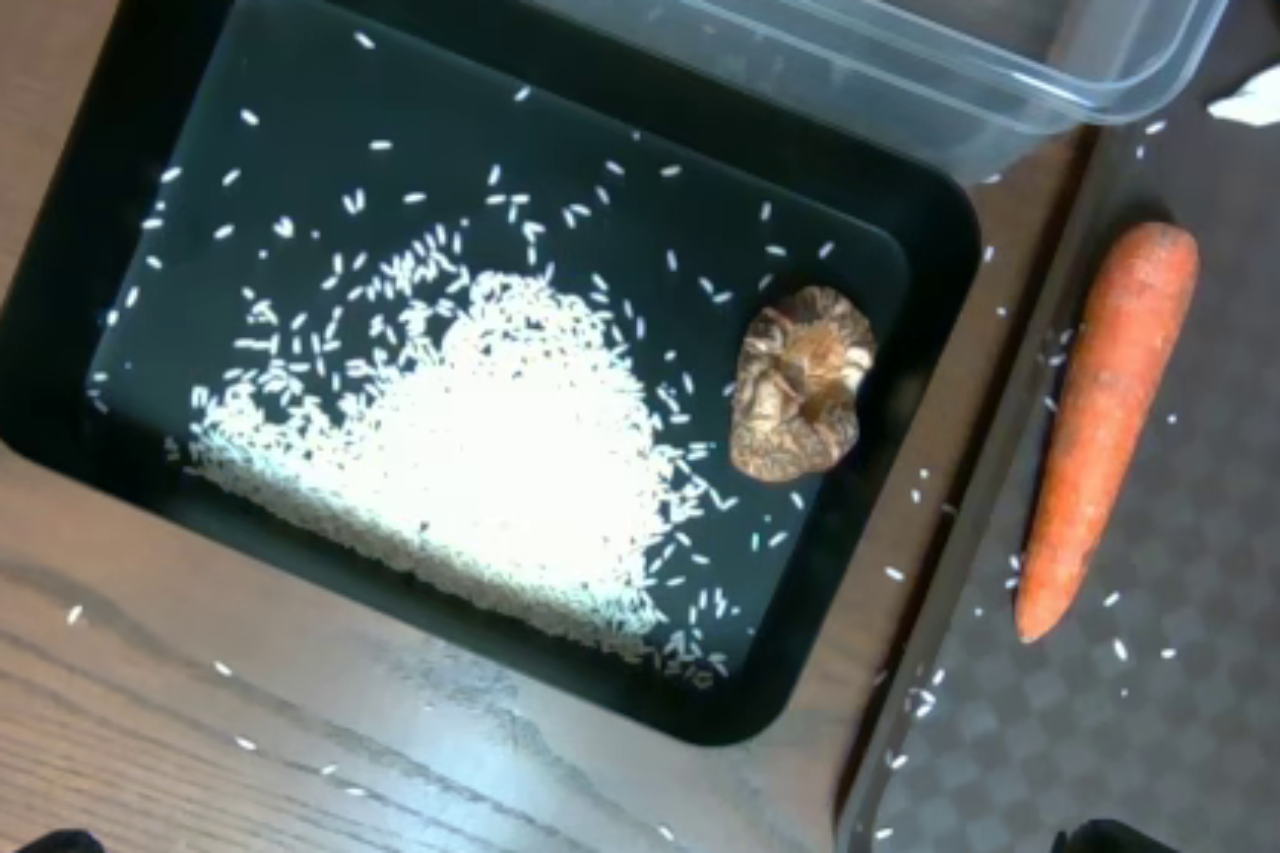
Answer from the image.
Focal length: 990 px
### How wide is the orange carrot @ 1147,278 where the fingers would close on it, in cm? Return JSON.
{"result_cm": 2.4}

